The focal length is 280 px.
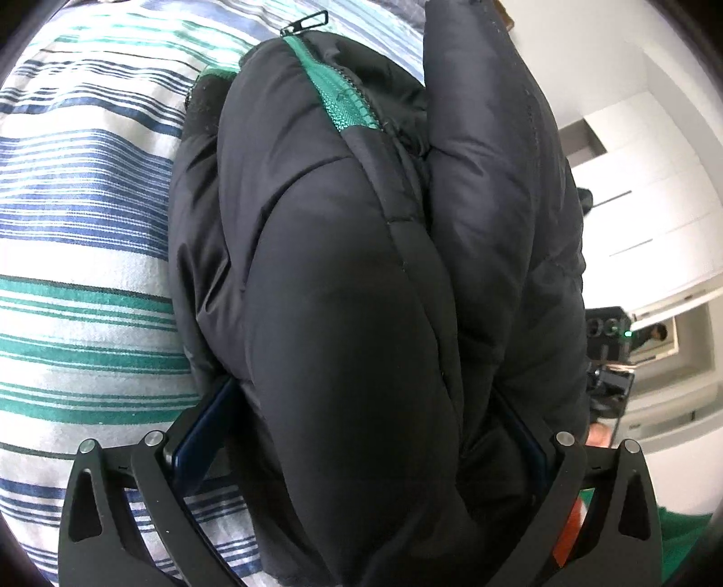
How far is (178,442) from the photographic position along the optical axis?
0.062 m

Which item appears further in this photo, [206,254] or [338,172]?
[206,254]

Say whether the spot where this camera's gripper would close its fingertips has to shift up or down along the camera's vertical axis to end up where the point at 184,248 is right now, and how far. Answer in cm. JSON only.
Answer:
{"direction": "up", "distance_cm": 5.4}

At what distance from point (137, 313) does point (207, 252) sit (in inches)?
1.70

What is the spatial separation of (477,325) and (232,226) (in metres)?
0.087

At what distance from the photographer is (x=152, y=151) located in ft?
0.344

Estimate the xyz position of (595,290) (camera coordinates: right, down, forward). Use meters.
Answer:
(1.883, -0.077, 1.642)

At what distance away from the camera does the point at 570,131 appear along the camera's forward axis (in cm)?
171.8

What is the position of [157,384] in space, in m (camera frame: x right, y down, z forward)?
(-0.083, 0.035, 0.089)

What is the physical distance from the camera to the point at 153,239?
0.333ft

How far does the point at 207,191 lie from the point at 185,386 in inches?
3.21

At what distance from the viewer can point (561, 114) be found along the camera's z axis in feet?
5.214

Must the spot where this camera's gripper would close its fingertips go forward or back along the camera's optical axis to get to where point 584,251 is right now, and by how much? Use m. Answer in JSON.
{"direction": "forward", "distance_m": 1.587}

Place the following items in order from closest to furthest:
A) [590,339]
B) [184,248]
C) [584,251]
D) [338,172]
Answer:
1. [338,172]
2. [184,248]
3. [590,339]
4. [584,251]

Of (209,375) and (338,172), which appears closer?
(338,172)

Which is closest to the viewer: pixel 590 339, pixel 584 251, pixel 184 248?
pixel 184 248

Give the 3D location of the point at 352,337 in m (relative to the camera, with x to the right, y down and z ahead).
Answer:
(-0.002, 0.008, 0.060)

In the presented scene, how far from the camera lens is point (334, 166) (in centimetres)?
6.8

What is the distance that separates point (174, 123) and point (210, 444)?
0.553ft

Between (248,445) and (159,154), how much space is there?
153 mm

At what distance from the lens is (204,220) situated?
9.2 cm

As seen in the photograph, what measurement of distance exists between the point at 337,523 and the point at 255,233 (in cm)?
8.4

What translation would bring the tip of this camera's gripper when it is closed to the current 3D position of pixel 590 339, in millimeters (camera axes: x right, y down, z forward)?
(240, 6, 84)

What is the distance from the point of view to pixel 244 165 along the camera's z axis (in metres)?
0.079

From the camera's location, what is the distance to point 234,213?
0.275 feet

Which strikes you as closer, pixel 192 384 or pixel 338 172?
pixel 338 172

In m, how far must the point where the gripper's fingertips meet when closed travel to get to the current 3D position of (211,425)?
0.073
